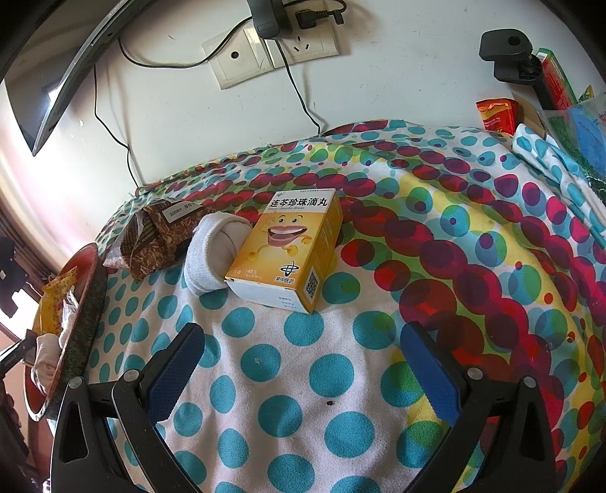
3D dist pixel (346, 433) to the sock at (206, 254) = 12.8 cm
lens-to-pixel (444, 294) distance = 11.7 cm
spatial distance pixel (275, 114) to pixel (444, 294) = 30.6 cm
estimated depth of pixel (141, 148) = 34.0 cm
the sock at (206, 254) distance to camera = 13.6 cm
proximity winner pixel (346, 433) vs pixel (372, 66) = Pixel (346, 433)
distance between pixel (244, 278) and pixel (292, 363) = 5.6 cm
